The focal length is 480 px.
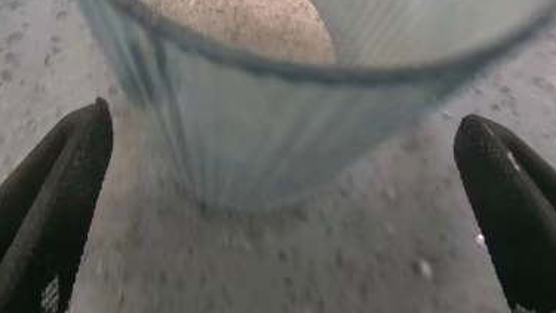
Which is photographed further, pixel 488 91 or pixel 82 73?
pixel 488 91

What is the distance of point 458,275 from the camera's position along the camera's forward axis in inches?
6.38

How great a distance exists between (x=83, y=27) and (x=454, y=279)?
154 millimetres

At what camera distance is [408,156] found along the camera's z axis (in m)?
0.173

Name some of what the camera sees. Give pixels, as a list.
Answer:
- cup (215, 117)

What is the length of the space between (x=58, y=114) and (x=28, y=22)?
0.126 feet

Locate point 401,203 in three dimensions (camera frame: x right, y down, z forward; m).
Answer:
(0.041, 0.016, 0.167)

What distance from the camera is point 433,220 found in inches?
6.57

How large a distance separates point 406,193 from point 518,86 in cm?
6.6

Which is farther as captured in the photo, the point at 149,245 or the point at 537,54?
the point at 537,54

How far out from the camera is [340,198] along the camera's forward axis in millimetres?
164

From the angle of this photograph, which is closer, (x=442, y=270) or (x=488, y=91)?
(x=442, y=270)

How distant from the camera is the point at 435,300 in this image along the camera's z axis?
0.520 ft

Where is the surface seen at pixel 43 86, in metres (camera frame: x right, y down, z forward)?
(-0.080, -0.024, 0.159)

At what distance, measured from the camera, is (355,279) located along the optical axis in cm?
15.6

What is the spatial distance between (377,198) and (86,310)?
3.90 inches

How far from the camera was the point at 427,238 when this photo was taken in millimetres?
165

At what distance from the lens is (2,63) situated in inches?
6.25
